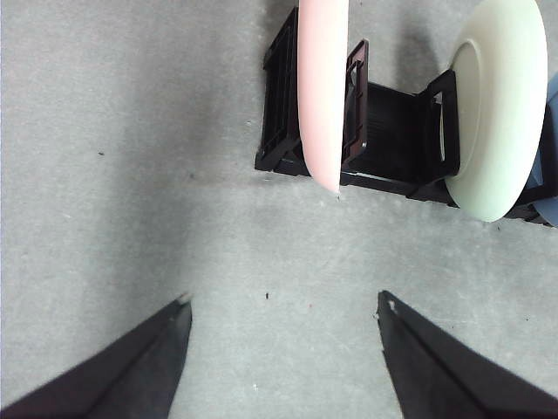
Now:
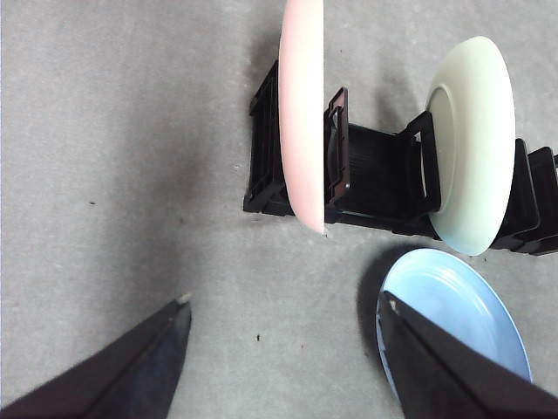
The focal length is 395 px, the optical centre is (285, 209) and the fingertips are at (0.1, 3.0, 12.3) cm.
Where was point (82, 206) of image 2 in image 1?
[90, 156]
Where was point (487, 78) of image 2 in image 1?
[520, 31]
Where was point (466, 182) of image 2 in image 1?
[489, 144]
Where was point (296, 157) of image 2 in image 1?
[313, 114]
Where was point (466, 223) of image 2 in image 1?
[485, 187]
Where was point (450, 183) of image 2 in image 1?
[471, 146]
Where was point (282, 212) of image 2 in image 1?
[295, 172]
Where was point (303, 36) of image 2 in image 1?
out of view
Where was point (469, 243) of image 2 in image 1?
[487, 207]
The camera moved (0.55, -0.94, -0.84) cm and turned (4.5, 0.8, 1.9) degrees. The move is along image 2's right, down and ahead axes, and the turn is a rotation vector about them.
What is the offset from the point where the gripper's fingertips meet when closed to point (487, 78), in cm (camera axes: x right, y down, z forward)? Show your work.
In image 1: (520, 31)
Lens distortion: small
With the camera's turn undone = (520, 31) rotated by (-4.5, -0.8, -1.9) degrees = (500, 61)
Shift in y = 61 - 78 = -17 px
Pixels from centre = 61 - 209 = -148 px
Depth = (focal length * move down - pixels from centre * move ahead) / shift = (395 * (-0.94) - (-148) * (-0.84)) / (-17) = (-371.3 - 124.32) / (-17) = -495.62 / (-17) = 29.2 cm
Right of the camera = (x - centre x) * depth / focal length = (487 - 285) * 29.2 / 395 = 14.9 cm
Down from the camera = (y - centre y) * depth / focal length = (78 - 209) * 29.2 / 395 = -9.7 cm
From the fingertips = (right, down, depth) - fingertips = (14.9, -9.7, 29.2) - (0.1, 3.0, 12.3) = (14.8, -12.7, 16.9) cm
If I closed now, would that point be between the fingertips? no
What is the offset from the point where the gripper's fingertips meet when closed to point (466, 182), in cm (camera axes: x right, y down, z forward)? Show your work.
In image 1: (489, 144)
Lens distortion: small
With the camera's turn undone = (489, 144) rotated by (-4.5, -0.8, -1.9) degrees = (478, 169)
Shift in y = 169 - 182 = -13 px
Pixels from centre = 169 - 209 = -40 px
Depth = (focal length * move down - pixels from centre * move ahead) / shift = (395 * (-0.94) - (-40) * (-0.84)) / (-13) = (-371.3 - 33.6) / (-13) = -404.9 / (-13) = 31.1 cm
Right of the camera = (x - centre x) * depth / focal length = (466 - 285) * 31.1 / 395 = 14.3 cm
Down from the camera = (y - centre y) * depth / focal length = (182 - 209) * 31.1 / 395 = -2.1 cm
From the fingertips = (right, down, depth) - fingertips = (14.3, -2.1, 31.1) - (0.1, 3.0, 12.3) = (14.2, -5.1, 18.8) cm
If I closed now, would that point be between the fingertips? no
